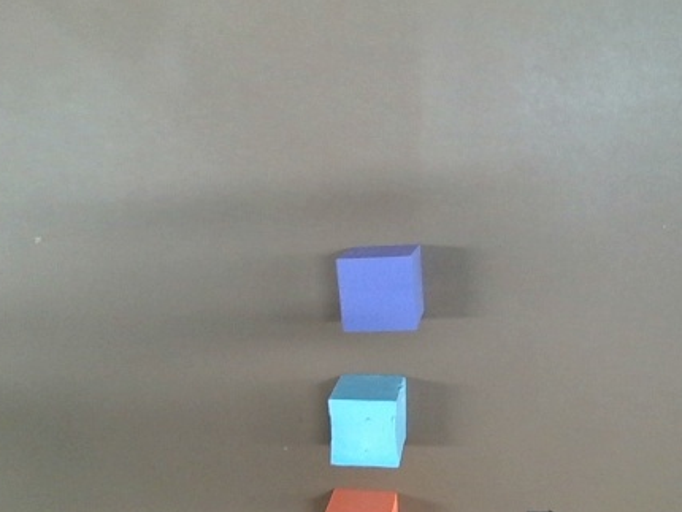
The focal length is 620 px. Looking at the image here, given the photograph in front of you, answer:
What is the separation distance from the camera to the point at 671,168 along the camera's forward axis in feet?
1.548

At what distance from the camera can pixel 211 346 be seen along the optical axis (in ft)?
1.959

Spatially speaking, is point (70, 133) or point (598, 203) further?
point (70, 133)

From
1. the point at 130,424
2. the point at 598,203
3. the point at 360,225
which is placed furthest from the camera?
the point at 130,424

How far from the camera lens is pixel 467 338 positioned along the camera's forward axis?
0.536 meters

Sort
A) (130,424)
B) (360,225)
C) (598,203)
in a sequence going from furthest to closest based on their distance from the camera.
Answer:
1. (130,424)
2. (360,225)
3. (598,203)

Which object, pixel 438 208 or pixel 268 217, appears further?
pixel 268 217

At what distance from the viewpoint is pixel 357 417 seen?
0.512m

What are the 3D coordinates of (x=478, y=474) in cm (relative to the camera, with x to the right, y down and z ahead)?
(12.9, 20.6, 55.6)

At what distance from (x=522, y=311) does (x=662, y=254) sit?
12.2 cm

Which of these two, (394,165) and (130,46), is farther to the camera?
(130,46)

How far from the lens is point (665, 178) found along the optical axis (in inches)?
18.66

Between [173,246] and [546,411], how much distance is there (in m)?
0.374

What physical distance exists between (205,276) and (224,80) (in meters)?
0.177

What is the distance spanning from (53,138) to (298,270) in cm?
26.1

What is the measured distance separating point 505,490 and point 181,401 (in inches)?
12.91

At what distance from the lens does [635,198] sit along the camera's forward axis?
0.482 metres

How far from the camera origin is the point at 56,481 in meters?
0.671

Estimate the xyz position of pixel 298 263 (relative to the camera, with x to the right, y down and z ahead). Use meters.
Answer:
(-0.037, 0.008, 0.561)

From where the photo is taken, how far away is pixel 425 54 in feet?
1.650

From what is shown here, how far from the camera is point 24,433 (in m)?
0.668

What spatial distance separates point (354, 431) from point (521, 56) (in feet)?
1.100

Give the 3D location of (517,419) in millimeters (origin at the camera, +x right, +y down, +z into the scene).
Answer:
(160, 148, 538)
